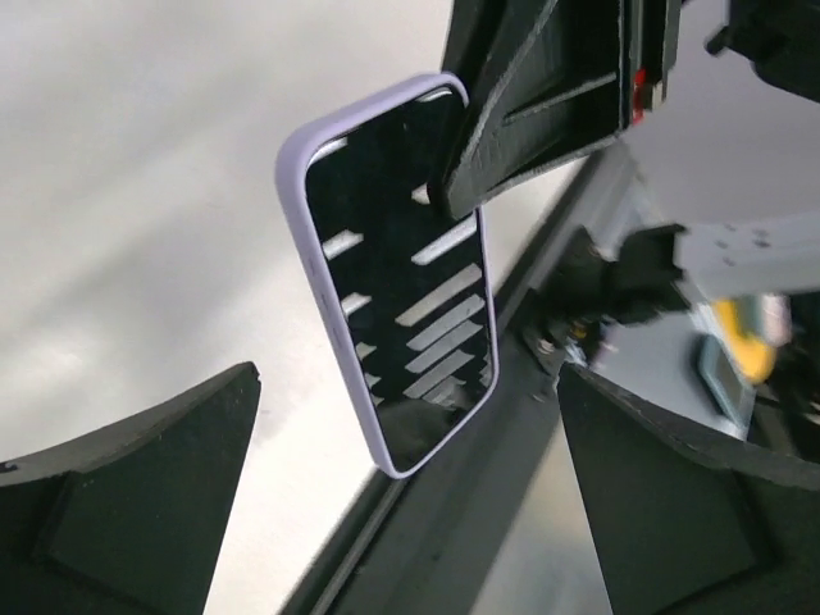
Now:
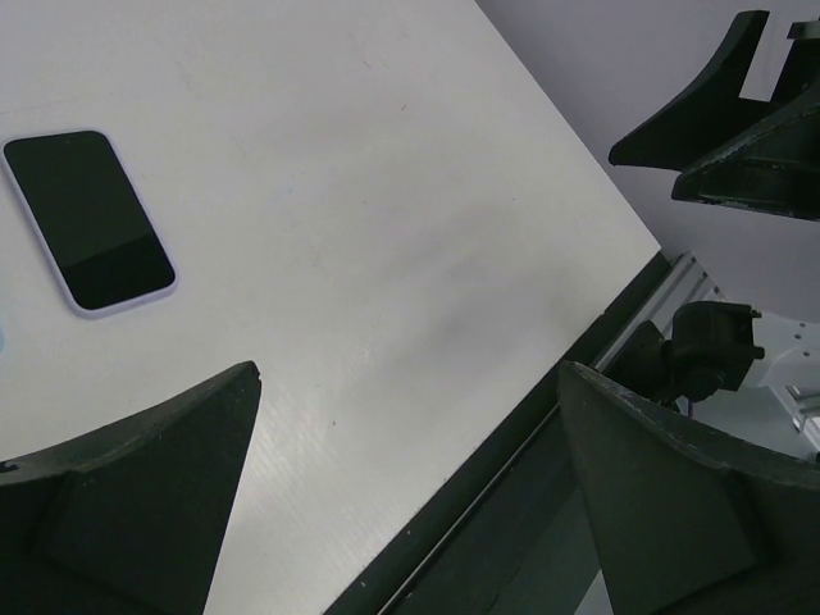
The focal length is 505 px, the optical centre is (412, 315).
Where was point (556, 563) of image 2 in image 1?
[492, 493]
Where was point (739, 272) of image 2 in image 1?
[664, 160]
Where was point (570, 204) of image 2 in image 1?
hidden
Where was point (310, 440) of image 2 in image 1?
hidden
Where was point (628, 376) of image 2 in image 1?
[562, 294]
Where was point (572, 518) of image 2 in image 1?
[506, 447]
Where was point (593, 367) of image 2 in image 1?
[528, 284]
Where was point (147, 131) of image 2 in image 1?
out of view
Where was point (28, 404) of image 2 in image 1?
out of view
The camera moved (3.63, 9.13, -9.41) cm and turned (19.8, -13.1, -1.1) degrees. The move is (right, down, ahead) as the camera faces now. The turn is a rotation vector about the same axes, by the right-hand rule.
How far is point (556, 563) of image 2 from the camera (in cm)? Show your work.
Match in image 1: (492, 493)
Lens distortion: small
Without the rotation = (492, 493) rotated by (-19.8, 13.1, 1.1) degrees = (646, 757)
Disparity in y = 757 - 563 = 194 px
Pixels from centre = 757 - 315 = 442 px
Depth = (focal length × move down - pixels from centre × move ahead) / disparity = (505 × 9.13 - 442 × (-9.41)) / 194 = (4610.65 - (-4159.22)) / 194 = 8769.87 / 194 = 45.2 cm
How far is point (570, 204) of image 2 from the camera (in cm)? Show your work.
Match in image 1: hidden, so can't triangulate
Depth ≈ 67.8 cm
